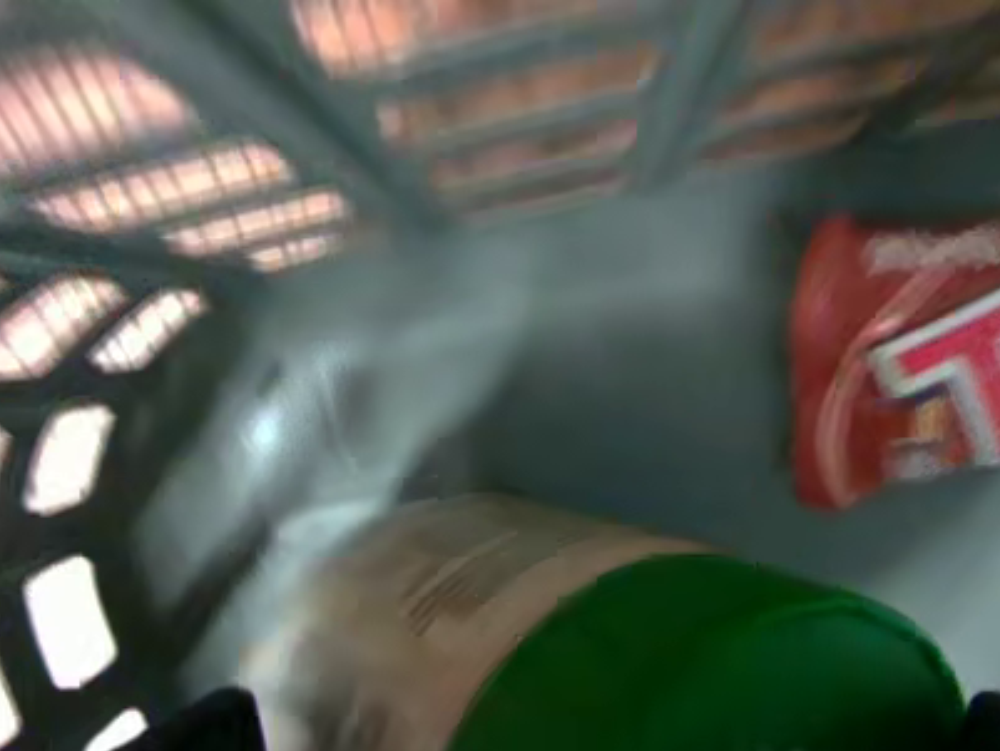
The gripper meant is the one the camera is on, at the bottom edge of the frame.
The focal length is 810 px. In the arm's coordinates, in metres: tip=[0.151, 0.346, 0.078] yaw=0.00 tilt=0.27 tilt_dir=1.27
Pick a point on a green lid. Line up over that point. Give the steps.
Green lid: at (722, 732)
Where the gripper would land: (595, 735)
Error right in the image ≈ 0.011 m
Error up in the image ≈ 0.012 m
Image right, in the arm's axes = (cos(yaw), sin(yaw)) = (cos(0.00), sin(0.00)) = (1.000, 0.000)
Image up, in the arm's axes = (-sin(yaw), cos(yaw)) = (0.000, 1.000)
Move = error right × image right + error up × image up = 0.011 × (1.000, 0.000) + 0.012 × (0.000, 1.000) = (0.011, 0.012) m
New position = tip + move = (0.151, 0.346) + (0.011, 0.012) = (0.162, 0.358) m
Length of the move = √(0.011² + 0.012²) = 0.016 m
Already lined up (within 0.02 m)? 0.016 < 0.02, so yes
